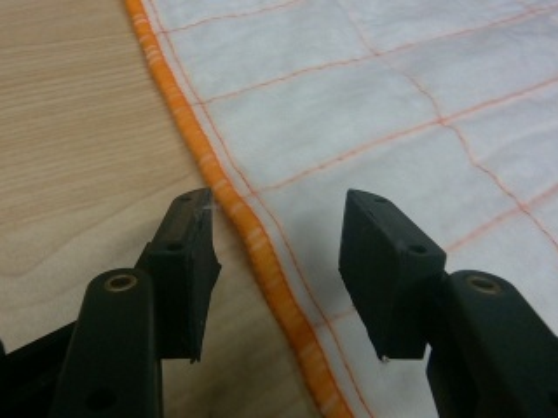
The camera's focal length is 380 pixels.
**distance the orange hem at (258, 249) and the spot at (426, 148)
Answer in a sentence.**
It comes to 7.9 centimetres.

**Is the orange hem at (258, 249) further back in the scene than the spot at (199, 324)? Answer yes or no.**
Yes.

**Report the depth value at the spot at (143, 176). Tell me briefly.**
Estimated at 12.3 centimetres.

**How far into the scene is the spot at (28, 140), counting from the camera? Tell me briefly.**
Close to 12.3 centimetres.

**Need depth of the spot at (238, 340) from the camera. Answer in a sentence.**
The depth is 10.2 centimetres.

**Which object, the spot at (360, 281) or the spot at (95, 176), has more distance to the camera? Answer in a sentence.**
The spot at (95, 176) is further away.

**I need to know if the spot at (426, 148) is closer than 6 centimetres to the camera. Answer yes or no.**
No.

